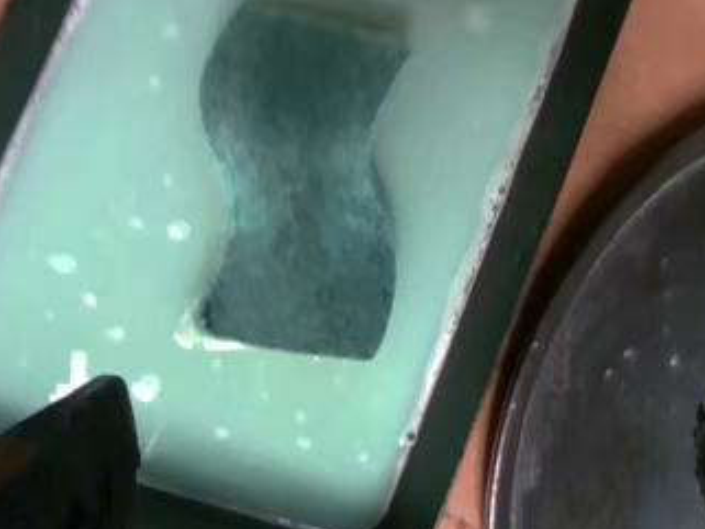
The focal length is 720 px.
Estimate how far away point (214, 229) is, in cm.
25.8
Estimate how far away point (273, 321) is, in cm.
23.8
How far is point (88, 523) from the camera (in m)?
0.08
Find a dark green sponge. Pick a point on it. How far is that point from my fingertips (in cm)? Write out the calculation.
Where the fingertips would meet: pixel (411, 418), depth ≈ 9.5 cm
Dark green sponge: pixel (304, 66), depth ≈ 23.8 cm
Ahead = object depth - fingertip depth = 23.8 - 9.5 = 14.3 cm
Right of the fingertips ≈ -3.7 cm
Down from the fingertips ≈ -6.7 cm
Straight-line distance = √(ahead² + right² + down²) = √(14.3² + (-3.7)² + (-6.7)²) = 16.2 cm
